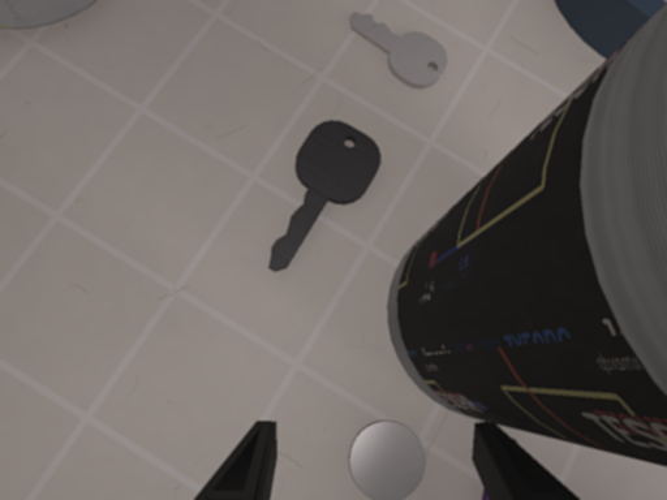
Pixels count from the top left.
How far apart are the key near (326, 180) and the coin near (386, 460) in real space, point to point? In mm, please. Say it as you would aloud. eighty-eight millimetres
Camera-to-key near (326, 180) range? In mm, please. Say it as you would aloud. one hundred seventy-one millimetres
Of the spot at (412, 317) and the spot at (373, 348), which has the smaller depth? the spot at (412, 317)
What is the depth value of the coin near (386, 460)? In mm, please. Say it as you would aloud. one hundred fifty-five millimetres
How far is the spot at (93, 173) away from the spot at (412, 317)? In mm, please. Say it as you would aloud. one hundred eleven millimetres
How far is the spot at (373, 348) away from the spot at (602, 5)? In mm, please. Say it as you would aloud. one hundred forty-two millimetres
How far would I have to move to get from the spot at (206, 274) to the spot at (140, 272) in a straight line? In mm, please. Say it as you would aloud. twenty millimetres
How far away does the spot at (94, 481) sit from the point where this was shot? In mm, please. Say it as you would aloud. one hundred forty-eight millimetres
